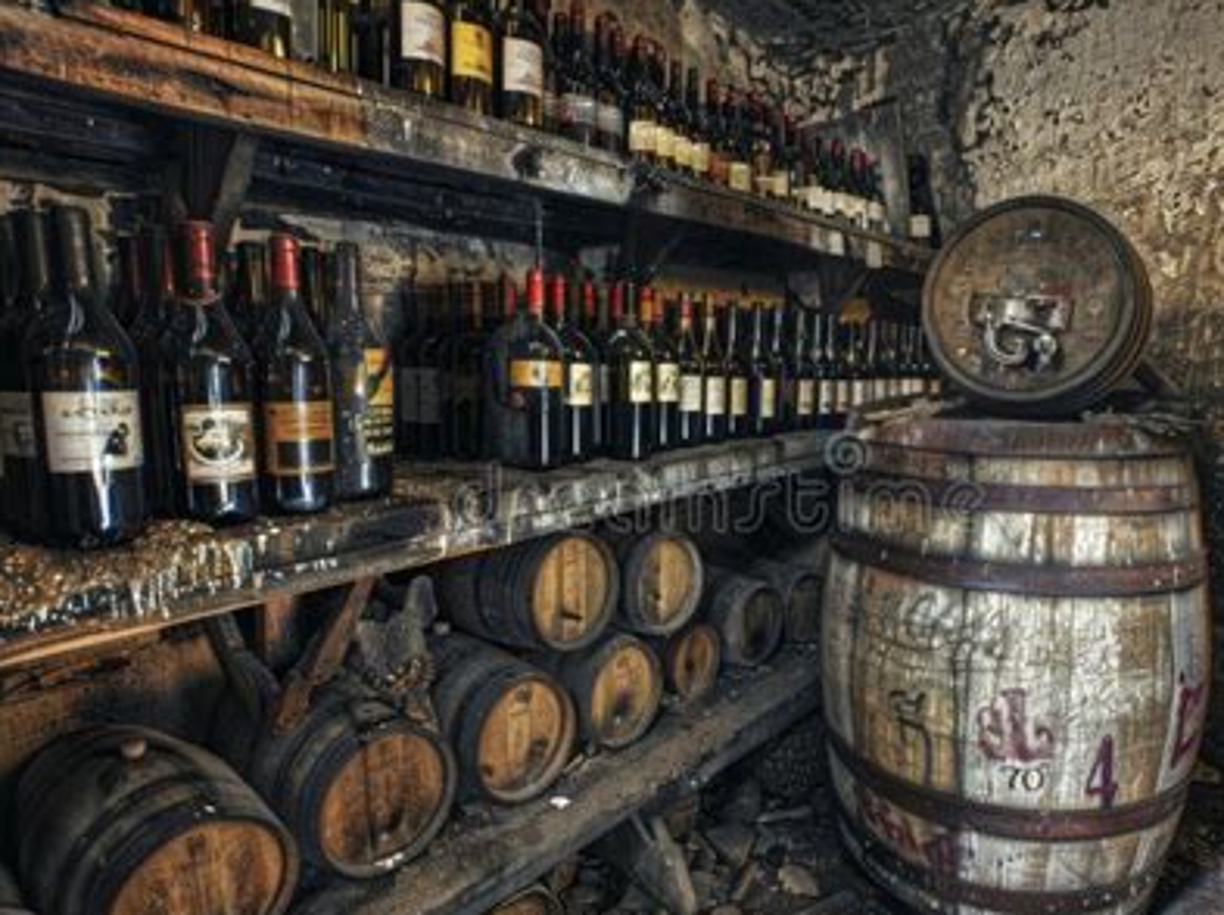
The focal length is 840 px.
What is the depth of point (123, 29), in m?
0.766
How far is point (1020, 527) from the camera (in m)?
1.180
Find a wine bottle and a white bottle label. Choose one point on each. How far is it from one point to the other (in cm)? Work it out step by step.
Wine bottle: at (85, 403), depth ≈ 76.9 cm
White bottle label: at (91, 431), depth ≈ 77.1 cm
Gap across the image ≈ 2.6 cm
Depth gap = 77.1 - 76.9 = 0.2 cm
Total distance = √(gap across the image² + depth gap²) = √(2.6² + 0.2²) = 2.6 cm
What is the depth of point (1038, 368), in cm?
140.2
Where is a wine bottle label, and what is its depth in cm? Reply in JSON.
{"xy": [378, 403], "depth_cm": 102.6}
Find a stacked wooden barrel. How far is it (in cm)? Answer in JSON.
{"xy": [1016, 670], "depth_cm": 117.7}
